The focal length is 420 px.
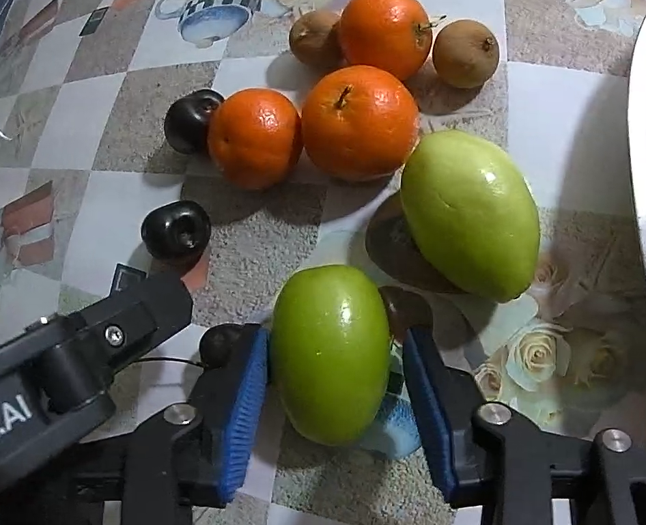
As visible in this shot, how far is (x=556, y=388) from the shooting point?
12.0 cm

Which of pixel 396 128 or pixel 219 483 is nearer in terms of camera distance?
pixel 219 483

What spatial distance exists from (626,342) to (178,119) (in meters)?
0.186

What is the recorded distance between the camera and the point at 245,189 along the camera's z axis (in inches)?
5.98

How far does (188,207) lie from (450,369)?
10.8 centimetres

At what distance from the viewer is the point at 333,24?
0.472 ft

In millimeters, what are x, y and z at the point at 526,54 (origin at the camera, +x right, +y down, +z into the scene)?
(83, -83, 141)

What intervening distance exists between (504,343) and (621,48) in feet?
0.445

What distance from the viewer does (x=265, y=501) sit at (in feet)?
0.460

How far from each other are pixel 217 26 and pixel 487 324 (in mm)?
189

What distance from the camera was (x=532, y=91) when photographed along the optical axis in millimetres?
138

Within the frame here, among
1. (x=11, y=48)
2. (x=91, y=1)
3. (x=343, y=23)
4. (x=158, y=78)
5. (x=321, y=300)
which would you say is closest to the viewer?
(x=321, y=300)

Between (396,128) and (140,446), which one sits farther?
(396,128)

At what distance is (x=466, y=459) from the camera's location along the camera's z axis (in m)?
0.071

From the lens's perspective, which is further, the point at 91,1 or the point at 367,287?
the point at 91,1

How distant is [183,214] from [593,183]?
0.152 metres

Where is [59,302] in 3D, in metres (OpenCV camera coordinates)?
(-0.136, 0.023, 0.185)

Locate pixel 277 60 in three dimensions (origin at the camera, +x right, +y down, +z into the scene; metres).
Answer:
(-0.021, -0.091, 0.173)

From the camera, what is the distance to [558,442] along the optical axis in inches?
2.83

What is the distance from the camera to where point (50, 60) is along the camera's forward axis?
235 mm

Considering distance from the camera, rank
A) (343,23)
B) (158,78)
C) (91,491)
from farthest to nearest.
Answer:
(158,78) → (343,23) → (91,491)

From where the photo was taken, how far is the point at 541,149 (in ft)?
0.441

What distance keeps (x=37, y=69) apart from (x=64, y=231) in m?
0.157
